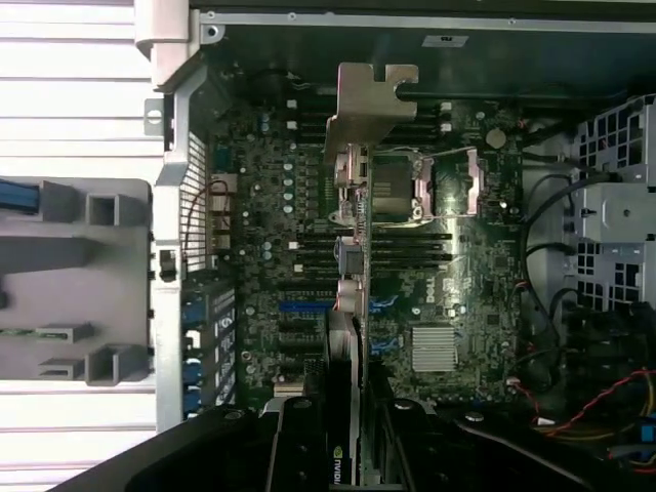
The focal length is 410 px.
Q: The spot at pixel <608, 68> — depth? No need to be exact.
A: around 32 centimetres
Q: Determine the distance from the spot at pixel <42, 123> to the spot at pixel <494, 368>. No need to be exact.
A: around 52 centimetres
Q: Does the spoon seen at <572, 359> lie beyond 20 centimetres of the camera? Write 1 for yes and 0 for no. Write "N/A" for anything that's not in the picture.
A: N/A
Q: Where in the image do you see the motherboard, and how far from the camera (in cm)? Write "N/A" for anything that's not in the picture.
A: <267, 206>, 40 centimetres
